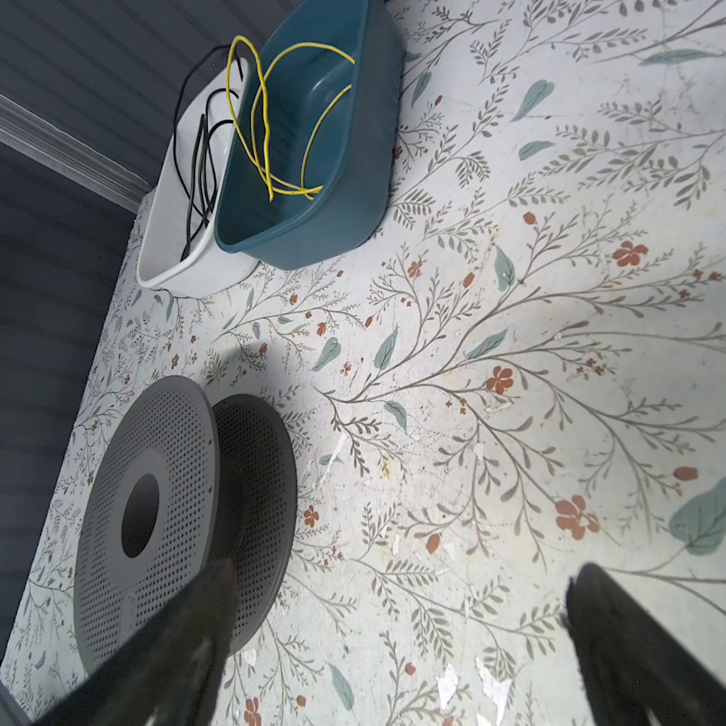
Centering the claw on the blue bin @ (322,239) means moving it 0.059 metres left and 0.019 metres up.
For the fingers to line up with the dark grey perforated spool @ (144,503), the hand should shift 0.198 metres left.
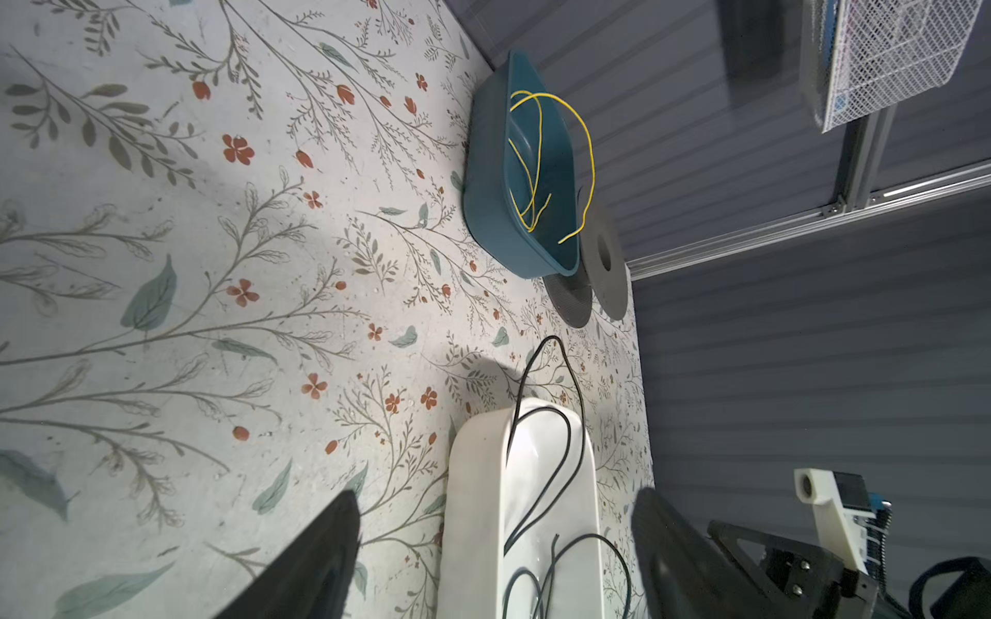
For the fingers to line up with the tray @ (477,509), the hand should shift 0.011 metres left.
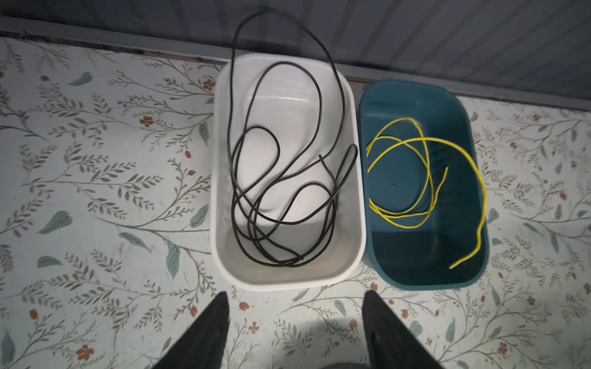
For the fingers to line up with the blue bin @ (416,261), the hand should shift 0.177 metres right.
